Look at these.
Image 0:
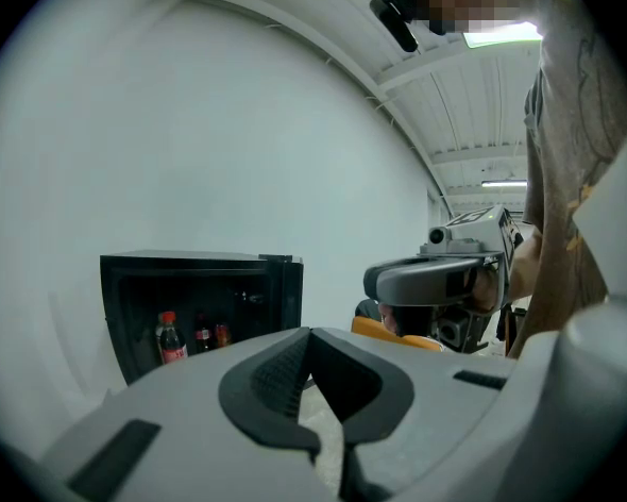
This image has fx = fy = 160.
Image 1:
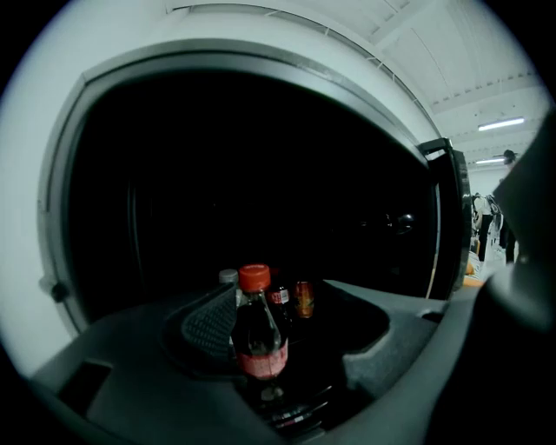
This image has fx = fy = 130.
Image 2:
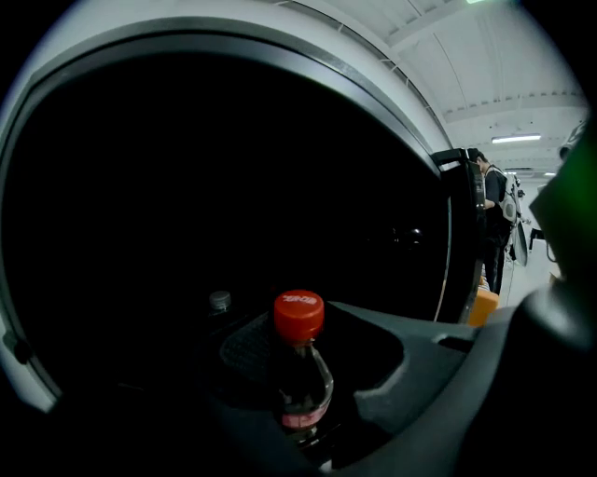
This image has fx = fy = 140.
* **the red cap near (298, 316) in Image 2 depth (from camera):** 2.9 in.
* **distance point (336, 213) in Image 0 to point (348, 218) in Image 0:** 5.0 in.
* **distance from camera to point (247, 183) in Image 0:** 26.3 in.
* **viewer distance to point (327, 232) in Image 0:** 39.8 in.
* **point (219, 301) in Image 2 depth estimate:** 8.5 in.
